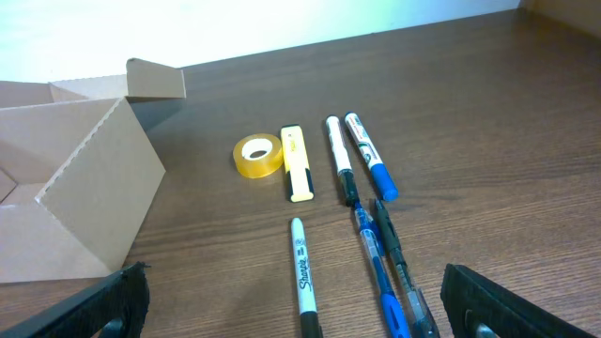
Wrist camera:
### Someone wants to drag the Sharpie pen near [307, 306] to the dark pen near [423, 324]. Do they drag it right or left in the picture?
Right

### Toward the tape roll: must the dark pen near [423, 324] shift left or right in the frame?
Left

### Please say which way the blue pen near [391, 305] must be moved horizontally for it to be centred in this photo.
Left

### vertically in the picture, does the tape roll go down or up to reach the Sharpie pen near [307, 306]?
Down

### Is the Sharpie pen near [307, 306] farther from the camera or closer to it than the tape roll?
Closer

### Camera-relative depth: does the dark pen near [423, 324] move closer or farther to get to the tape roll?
Farther

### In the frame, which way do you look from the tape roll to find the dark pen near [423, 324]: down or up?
Down

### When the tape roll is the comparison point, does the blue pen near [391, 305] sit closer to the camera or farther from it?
Closer

